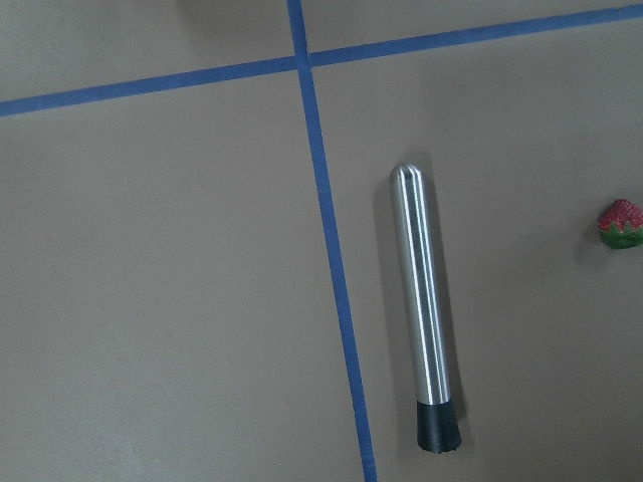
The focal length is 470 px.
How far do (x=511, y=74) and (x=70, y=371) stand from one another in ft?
1.28

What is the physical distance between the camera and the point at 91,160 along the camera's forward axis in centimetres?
33.3

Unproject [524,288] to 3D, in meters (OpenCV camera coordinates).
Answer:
(0.154, 0.035, 0.354)

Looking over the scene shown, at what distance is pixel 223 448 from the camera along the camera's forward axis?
0.35 meters

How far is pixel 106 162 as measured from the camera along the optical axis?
0.33m

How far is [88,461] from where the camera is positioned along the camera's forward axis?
1.150 ft

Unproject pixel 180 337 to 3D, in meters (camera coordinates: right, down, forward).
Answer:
(-0.105, 0.071, 0.346)

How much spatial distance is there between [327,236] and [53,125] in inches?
8.26

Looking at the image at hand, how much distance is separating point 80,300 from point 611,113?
41.5 centimetres

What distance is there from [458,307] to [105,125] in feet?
0.95

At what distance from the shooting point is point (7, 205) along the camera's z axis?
33.3cm

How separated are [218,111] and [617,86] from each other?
0.29m

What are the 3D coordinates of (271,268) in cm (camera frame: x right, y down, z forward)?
(-3.7, 1.9, 34.5)

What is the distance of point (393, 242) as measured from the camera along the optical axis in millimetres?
347

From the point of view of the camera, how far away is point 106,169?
0.33 meters

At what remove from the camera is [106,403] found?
348 mm

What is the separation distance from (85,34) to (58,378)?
249 mm

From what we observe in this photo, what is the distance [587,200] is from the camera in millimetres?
350
